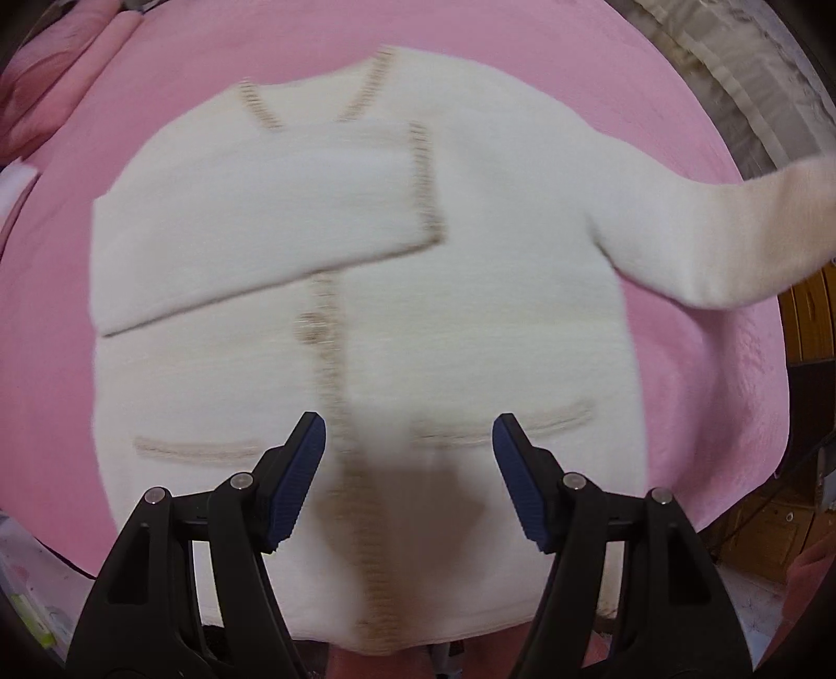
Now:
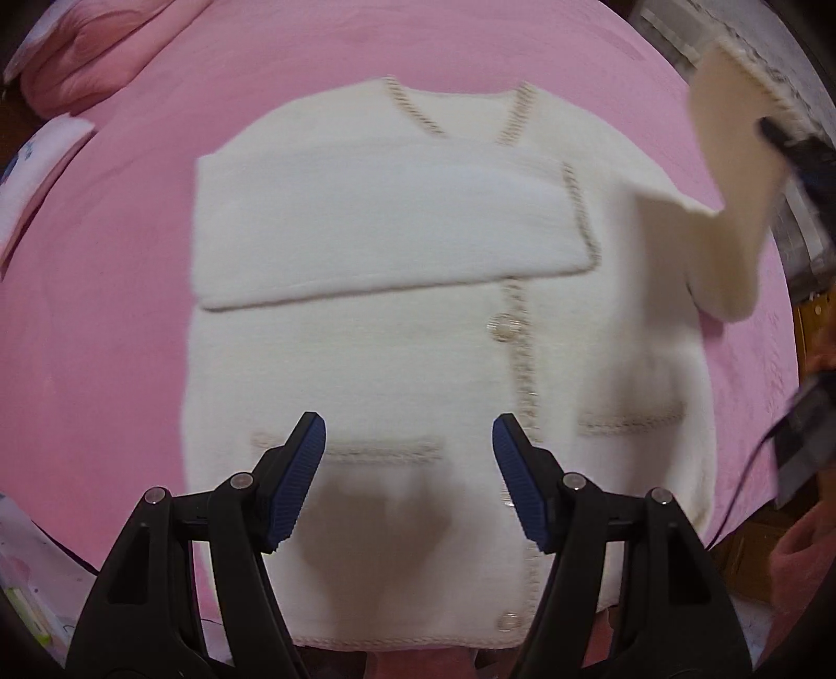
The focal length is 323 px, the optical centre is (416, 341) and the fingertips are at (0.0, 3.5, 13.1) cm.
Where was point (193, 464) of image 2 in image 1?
[104, 471]
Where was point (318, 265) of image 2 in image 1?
[163, 287]
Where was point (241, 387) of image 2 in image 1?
[124, 402]
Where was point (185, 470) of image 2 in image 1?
[101, 477]
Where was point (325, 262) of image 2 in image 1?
[167, 284]
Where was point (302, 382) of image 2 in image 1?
[159, 394]
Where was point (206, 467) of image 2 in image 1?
[112, 474]
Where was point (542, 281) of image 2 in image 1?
[360, 269]
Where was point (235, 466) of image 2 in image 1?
[128, 470]
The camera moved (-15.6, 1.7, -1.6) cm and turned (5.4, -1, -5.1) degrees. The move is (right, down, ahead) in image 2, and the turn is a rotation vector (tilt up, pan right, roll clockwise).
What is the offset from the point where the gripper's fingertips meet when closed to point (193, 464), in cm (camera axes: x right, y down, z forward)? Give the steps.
Same point in image 1: (104, 471)
Lens distortion: too large to triangulate
Depth ≈ 21.9 cm
Right of the camera ≈ -19.7 cm
Down from the camera ≈ 10.9 cm
Offset = (right, down, depth) - fingertips = (-19.7, 10.9, 21.9) - (0.0, 3.5, 13.1) = (-19.7, 7.4, 8.8) cm
Between the fingers? no
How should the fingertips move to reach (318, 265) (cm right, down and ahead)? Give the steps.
Same point in image 1: (163, 287)
Lens distortion: too large to triangulate
Depth ≈ 26.5 cm
Right of the camera ≈ -8.5 cm
Down from the camera ≈ -6.6 cm
Offset = (right, down, depth) - fingertips = (-8.5, -6.6, 26.5) - (0.0, 3.5, 13.1) = (-8.5, -10.1, 13.4) cm
Between the fingers? no
